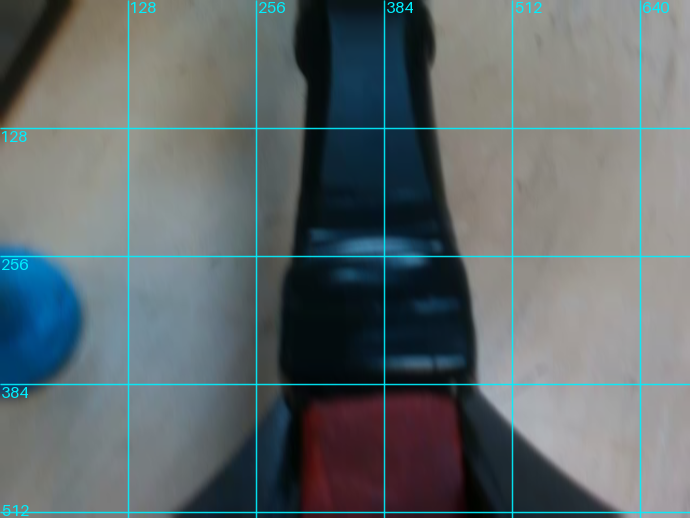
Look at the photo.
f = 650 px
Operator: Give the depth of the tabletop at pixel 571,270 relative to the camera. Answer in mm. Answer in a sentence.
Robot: Measured from the camera, the tabletop at pixel 571,270 is 246 mm away.
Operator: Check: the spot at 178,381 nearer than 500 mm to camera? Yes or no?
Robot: yes
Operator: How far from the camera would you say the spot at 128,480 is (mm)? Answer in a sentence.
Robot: The depth of the spot at 128,480 is 209 mm.
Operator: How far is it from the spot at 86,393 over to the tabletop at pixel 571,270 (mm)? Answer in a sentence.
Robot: The 3D distance between the spot at 86,393 and the tabletop at pixel 571,270 comes to 176 mm.
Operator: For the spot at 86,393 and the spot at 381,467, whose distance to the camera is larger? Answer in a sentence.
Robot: Looking at the spot at 86,393 and the spot at 381,467, the one further back is the spot at 86,393.
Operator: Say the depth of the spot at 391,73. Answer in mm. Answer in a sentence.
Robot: Along the camera's viewing axis, the spot at 391,73 is 107 mm out.
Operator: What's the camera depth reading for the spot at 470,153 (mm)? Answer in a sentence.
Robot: In camera coordinates, the spot at 470,153 has a depth of 257 mm.
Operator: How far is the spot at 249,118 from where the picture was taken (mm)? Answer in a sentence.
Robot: The distance between the lens and the spot at 249,118 is 254 mm.
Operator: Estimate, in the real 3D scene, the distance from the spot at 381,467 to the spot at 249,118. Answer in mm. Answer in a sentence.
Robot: A straight line from the spot at 381,467 to the spot at 249,118 would be 199 mm long.
